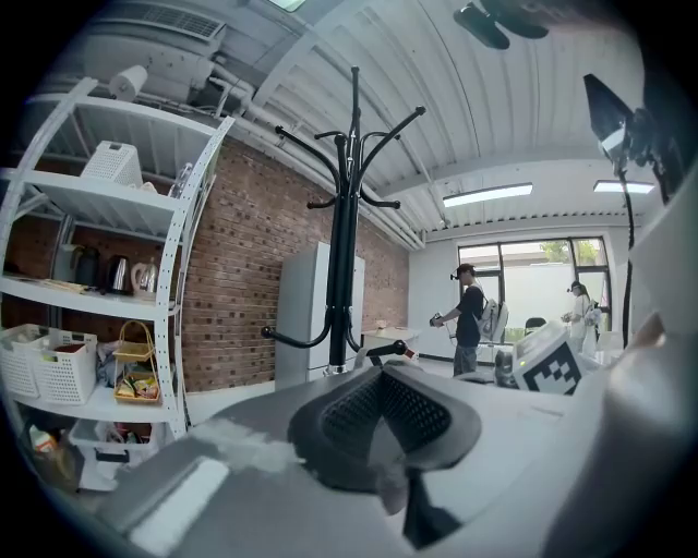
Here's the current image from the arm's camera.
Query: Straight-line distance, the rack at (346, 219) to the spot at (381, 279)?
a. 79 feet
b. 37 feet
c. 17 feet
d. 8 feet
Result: d. 8 feet
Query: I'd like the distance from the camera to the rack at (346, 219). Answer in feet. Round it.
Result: 1 foot.
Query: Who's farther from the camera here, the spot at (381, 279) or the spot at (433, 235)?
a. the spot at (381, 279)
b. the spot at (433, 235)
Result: b. the spot at (433, 235)
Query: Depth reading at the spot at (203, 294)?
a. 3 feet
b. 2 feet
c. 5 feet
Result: a. 3 feet
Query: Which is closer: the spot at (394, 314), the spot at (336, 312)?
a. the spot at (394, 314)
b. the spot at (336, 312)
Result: b. the spot at (336, 312)
